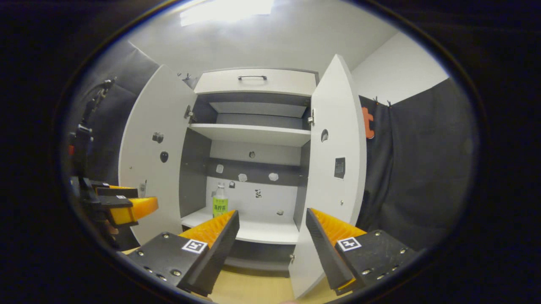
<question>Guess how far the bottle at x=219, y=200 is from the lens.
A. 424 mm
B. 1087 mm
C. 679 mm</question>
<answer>A</answer>
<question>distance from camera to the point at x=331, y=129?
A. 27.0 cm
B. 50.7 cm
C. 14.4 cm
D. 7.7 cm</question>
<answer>A</answer>
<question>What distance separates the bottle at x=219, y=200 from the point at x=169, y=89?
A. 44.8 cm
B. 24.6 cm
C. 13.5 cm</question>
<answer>A</answer>
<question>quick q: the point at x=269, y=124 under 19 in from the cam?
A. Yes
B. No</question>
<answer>B</answer>
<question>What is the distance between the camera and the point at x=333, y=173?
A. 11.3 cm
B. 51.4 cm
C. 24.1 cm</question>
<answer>C</answer>
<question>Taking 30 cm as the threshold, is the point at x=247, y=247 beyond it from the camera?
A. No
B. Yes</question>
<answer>B</answer>
